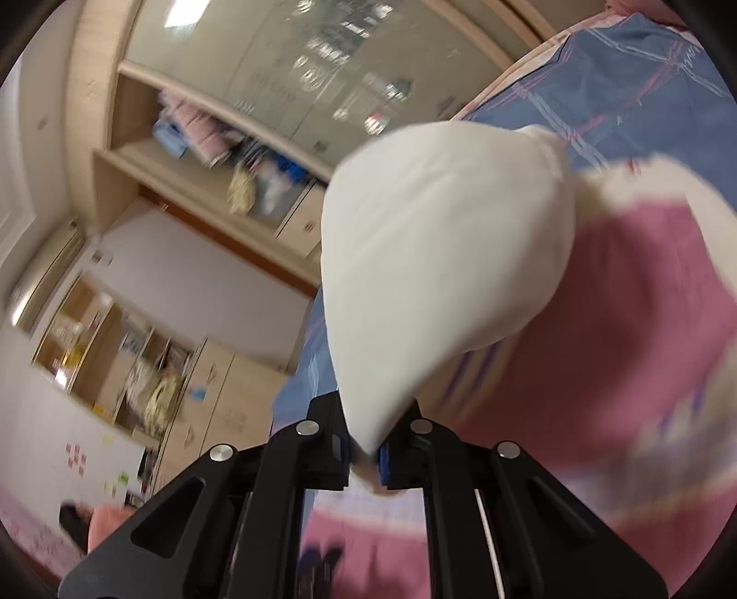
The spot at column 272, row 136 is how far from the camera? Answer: Approximately 38.5 inches.
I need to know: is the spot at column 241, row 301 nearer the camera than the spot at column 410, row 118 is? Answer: No.
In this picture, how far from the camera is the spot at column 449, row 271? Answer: Approximately 3.0 inches.
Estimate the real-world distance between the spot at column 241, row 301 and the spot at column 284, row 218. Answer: Approximately 41.7 inches.
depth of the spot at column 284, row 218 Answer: Approximately 56.8 inches.
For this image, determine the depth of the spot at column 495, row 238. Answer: Approximately 2.9 inches.
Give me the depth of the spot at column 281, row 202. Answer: Approximately 53.6 inches.
